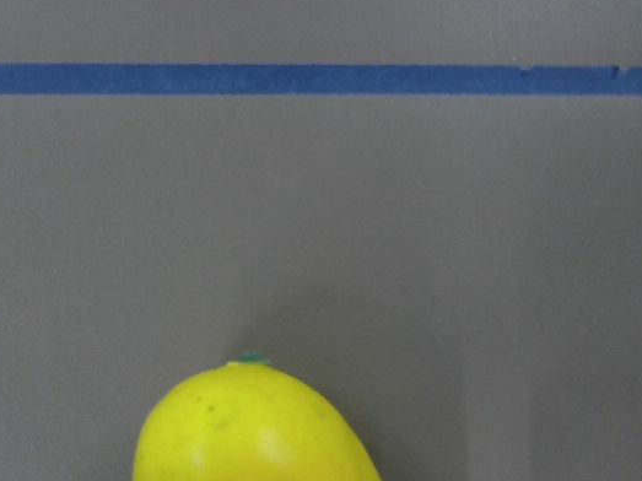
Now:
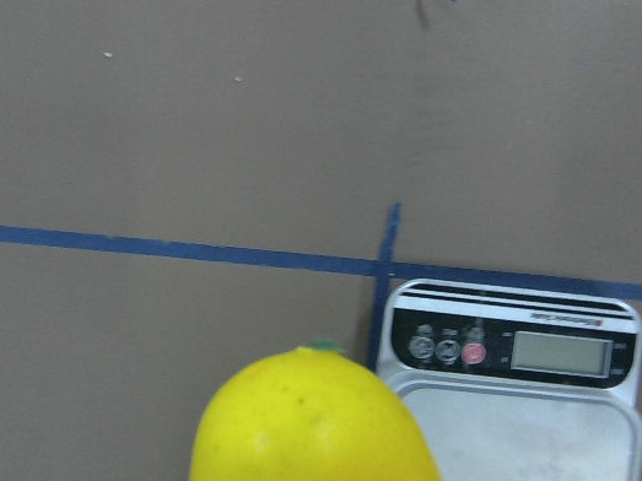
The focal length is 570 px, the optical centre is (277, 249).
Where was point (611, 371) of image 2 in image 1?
out of view
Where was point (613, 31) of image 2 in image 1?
out of view
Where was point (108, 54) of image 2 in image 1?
out of view
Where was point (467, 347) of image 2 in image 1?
out of view
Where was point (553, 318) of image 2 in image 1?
out of view
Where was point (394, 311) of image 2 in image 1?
out of view
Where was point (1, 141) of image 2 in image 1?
out of view
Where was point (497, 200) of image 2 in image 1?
out of view
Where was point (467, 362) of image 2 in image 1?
out of view
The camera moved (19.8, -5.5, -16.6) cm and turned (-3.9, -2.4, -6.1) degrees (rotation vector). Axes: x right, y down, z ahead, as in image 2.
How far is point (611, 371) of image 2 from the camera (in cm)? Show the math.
Match in image 1: out of view, so can't triangulate
Depth ≈ 32.2 cm
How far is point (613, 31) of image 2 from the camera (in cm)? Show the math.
Match in image 1: out of view, so can't triangulate
Depth ≈ 34.2 cm
